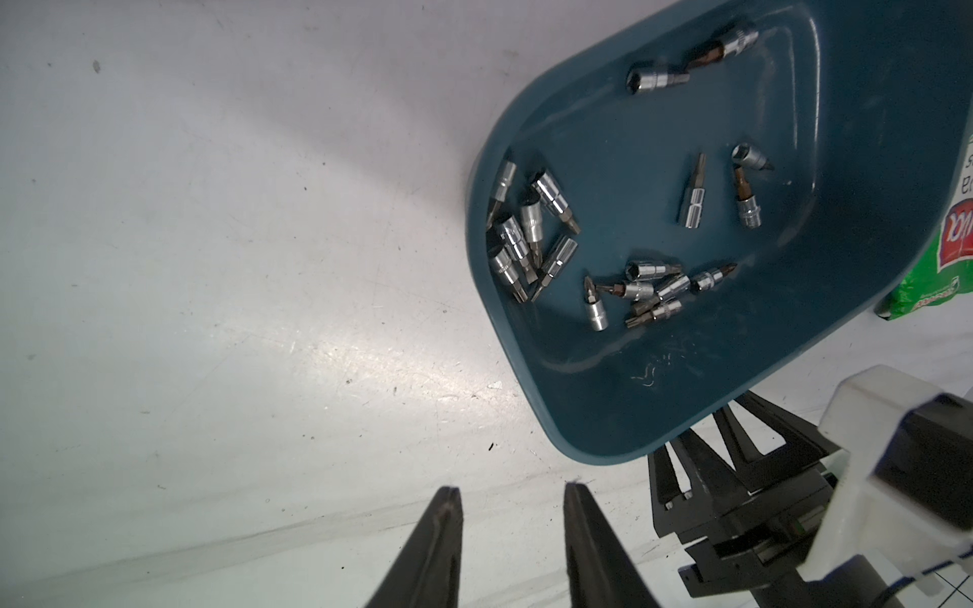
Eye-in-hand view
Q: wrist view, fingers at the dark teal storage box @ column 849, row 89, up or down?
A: up
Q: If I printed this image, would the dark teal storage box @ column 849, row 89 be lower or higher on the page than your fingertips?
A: higher
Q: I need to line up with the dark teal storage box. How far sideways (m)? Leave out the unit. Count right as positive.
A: +0.198
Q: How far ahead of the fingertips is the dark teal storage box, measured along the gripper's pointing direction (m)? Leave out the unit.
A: 0.156
